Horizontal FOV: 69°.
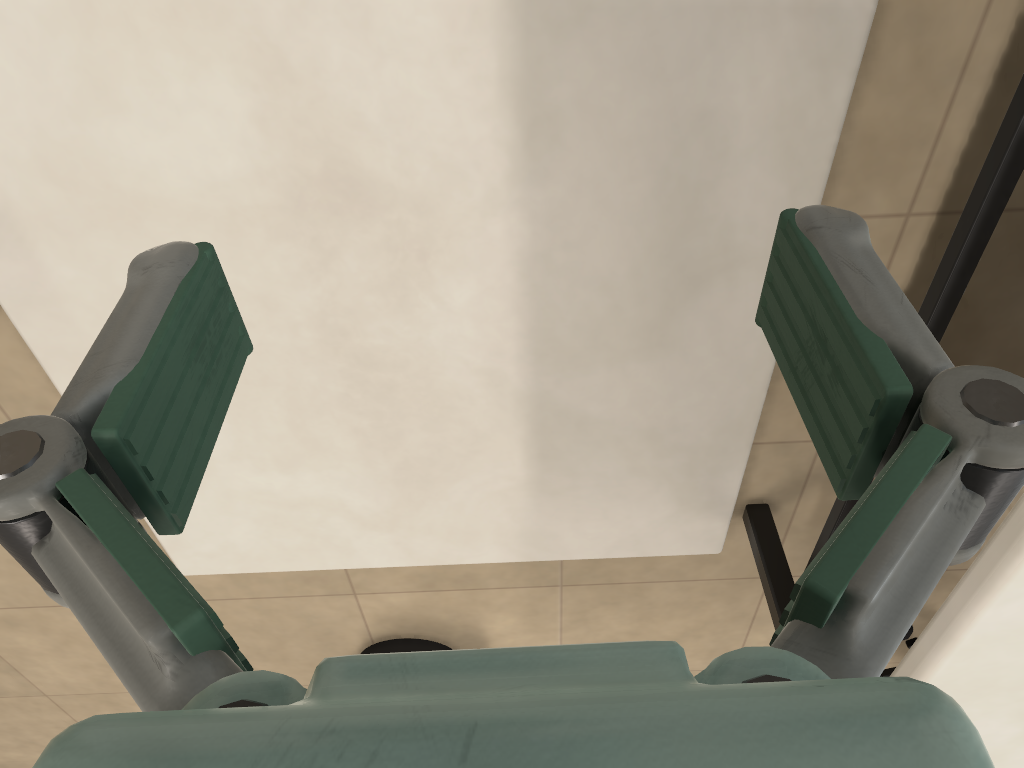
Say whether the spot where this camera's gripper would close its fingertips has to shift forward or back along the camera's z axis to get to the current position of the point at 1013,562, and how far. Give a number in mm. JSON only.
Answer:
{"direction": "forward", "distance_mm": 578}

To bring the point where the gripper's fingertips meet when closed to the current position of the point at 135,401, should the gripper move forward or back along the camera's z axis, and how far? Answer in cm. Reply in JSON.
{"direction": "back", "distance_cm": 3.4}

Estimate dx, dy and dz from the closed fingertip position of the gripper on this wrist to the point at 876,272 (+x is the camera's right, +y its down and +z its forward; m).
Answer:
(0.057, 0.002, -0.023)

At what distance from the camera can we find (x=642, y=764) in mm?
52

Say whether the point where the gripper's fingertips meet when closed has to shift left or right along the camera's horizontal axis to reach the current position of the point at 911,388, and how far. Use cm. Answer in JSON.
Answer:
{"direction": "right", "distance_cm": 5.3}

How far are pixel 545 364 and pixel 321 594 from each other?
44.44 inches

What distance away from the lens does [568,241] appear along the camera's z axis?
1262mm

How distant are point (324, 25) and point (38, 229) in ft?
2.017

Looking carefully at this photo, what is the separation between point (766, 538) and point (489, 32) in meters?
1.330

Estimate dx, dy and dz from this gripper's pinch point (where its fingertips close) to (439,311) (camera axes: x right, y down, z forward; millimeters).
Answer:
(-131, -114, 1228)

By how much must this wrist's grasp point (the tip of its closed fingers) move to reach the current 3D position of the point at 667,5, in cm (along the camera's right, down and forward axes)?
(21.2, -49.2, 86.6)

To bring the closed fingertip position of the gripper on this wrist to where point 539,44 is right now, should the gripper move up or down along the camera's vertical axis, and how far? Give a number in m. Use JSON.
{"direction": "up", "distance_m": 0.454}

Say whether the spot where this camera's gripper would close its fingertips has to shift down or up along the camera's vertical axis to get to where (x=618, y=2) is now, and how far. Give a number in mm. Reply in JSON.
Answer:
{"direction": "up", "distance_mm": 494}

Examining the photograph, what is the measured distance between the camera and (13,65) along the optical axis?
3.406 ft

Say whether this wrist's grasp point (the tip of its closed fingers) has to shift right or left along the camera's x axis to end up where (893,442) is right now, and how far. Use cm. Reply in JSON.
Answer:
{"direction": "right", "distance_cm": 5.8}

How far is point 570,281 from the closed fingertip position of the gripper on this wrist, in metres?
1.202

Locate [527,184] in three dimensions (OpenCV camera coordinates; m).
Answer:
(0.025, -0.319, 1.185)

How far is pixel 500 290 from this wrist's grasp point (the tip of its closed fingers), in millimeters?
1207

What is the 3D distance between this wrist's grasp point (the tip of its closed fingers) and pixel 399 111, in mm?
1048

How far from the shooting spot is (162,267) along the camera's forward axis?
0.119 meters
